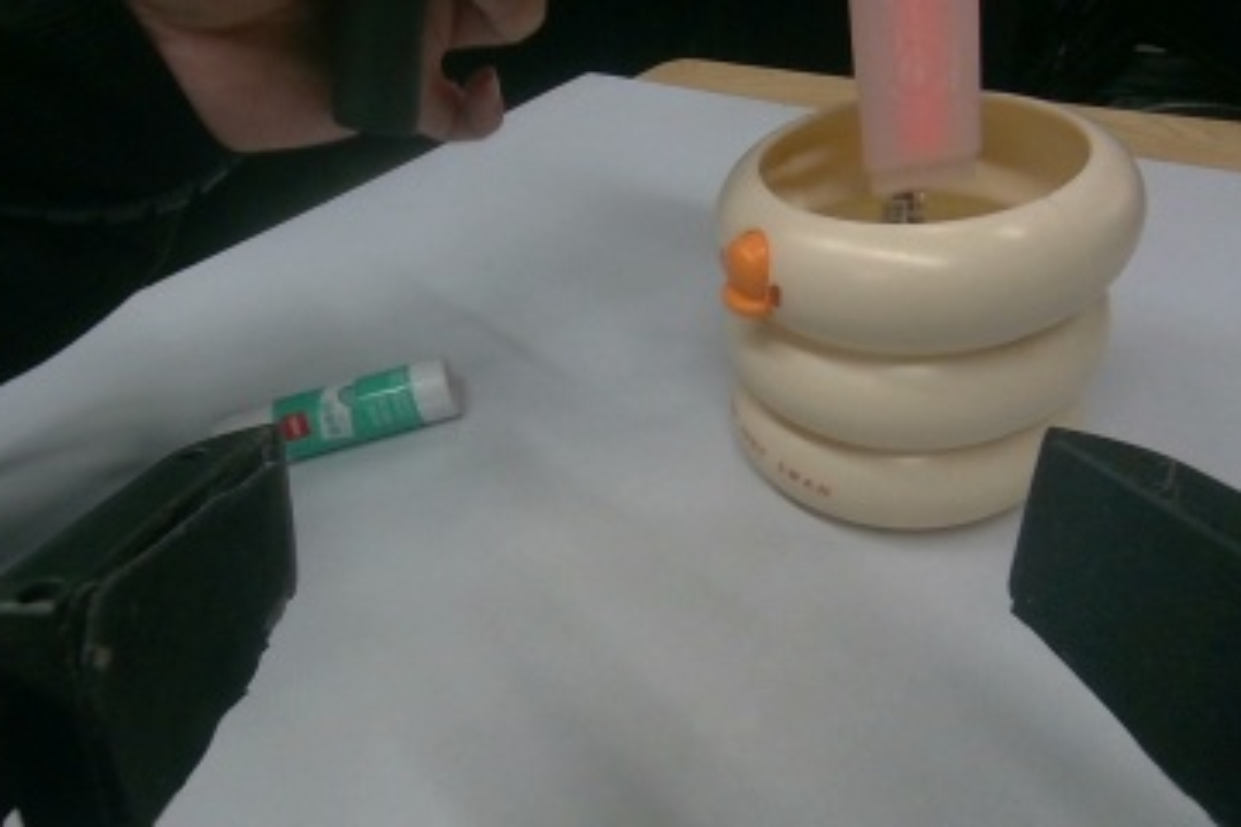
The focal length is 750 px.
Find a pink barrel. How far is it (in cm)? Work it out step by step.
Pixel: (918, 80)
Endpoints: (861, 111), (982, 105)
Span in pixels = √((982 - 861)² + (111 - 105)²) = 121 px
True span ≈ 2.8 cm
Distance from the camera = focal length · true span / span in pixels = 750 · 2.8 / 121 = 17.4 cm
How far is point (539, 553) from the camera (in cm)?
24.6
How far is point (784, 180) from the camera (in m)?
0.226
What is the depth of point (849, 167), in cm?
23.8
